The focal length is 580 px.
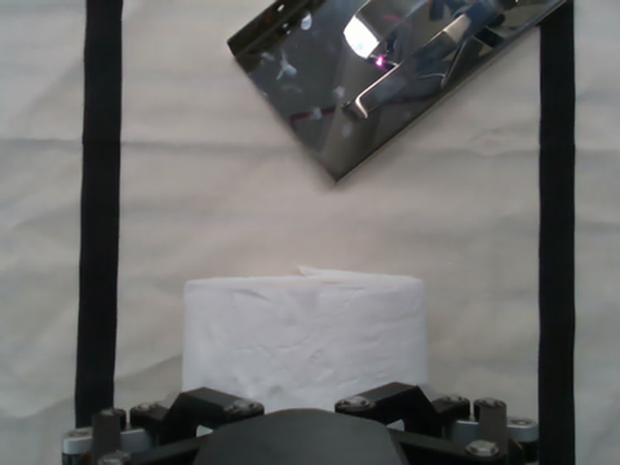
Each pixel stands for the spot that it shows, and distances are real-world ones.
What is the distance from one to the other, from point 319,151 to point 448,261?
10.0 centimetres

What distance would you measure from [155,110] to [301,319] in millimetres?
174

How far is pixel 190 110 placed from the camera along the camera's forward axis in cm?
34.0

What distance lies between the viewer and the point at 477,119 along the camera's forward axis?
0.35 m

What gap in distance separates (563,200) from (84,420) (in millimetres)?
305

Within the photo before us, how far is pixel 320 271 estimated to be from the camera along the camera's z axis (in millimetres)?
339

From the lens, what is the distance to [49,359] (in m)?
0.34

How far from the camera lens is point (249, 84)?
0.34m

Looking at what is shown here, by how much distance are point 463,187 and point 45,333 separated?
0.26 metres

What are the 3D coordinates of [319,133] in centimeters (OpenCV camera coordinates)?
(0.6, -5.8, 33.9)

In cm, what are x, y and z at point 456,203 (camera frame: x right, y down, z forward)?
(8.7, -1.7, 34.4)

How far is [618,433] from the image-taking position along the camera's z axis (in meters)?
0.34

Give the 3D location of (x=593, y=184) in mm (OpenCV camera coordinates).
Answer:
(168, -29, 347)

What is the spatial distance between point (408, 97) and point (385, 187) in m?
0.05

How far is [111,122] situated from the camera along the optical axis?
0.34 meters

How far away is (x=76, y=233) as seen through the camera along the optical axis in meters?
0.34

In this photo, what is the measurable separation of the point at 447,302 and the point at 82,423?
221 mm

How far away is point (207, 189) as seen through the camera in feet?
1.11
